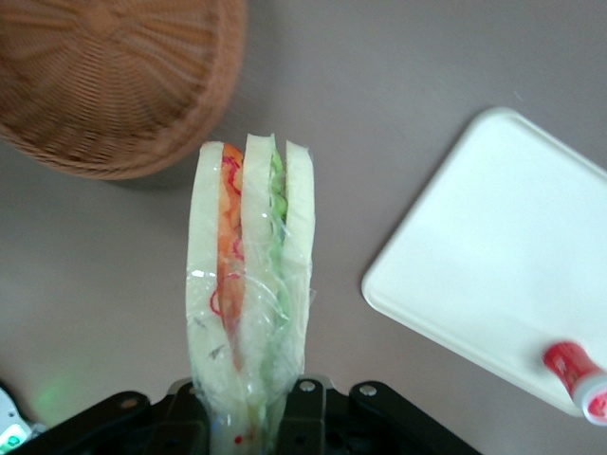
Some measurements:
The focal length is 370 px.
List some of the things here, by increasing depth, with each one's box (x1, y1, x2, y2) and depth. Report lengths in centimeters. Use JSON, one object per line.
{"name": "brown wicker basket", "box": [0, 0, 246, 179], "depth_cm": 38.0}
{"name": "red bottle", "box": [543, 341, 607, 426], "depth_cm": 43.1}
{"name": "white tray", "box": [362, 108, 607, 415], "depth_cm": 43.7}

